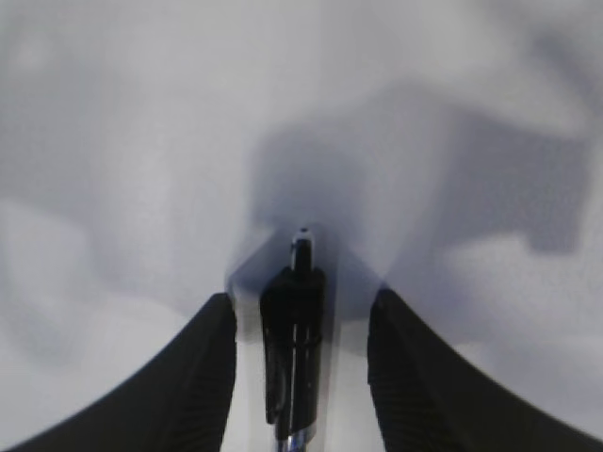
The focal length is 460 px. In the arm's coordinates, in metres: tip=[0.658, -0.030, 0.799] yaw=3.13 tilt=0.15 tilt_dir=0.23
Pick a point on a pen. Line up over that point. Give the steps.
Pen: pixel (294, 353)
Where the gripper would land: (298, 304)
Gap right in the image ≈ 0.000 m
Gap up in the image ≈ -0.008 m
Image right, in the arm's axes = (cos(yaw), sin(yaw)) = (cos(3.13), sin(3.13)) = (-1.000, 0.012)
Image up, in the arm's axes = (-sin(yaw), cos(yaw)) = (-0.012, -1.000)
Move = gap right × image right + gap up × image up = 0.000 × (-1.000, 0.012) + (-0.008) × (-0.012, -1.000) = (0.000, 0.008) m
Goal = tip + move = (0.658, -0.030) + (0.000, 0.008) = (0.658, -0.022) m
Distance to move = √(0.000² + 0.008²) = 0.008 m
Already lined up (within 0.02 m)? 0.008 < 0.02, so yes
